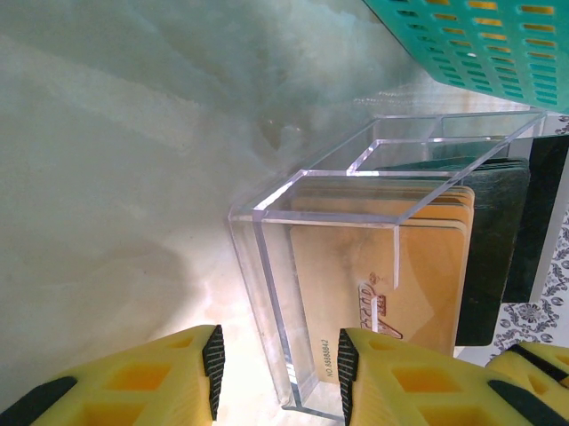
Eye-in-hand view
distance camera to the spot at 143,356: 7 centimetres
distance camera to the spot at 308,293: 14 centimetres
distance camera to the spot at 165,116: 8 centimetres
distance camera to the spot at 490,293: 14 centimetres
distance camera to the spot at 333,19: 13 centimetres
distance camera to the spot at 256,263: 12 centimetres
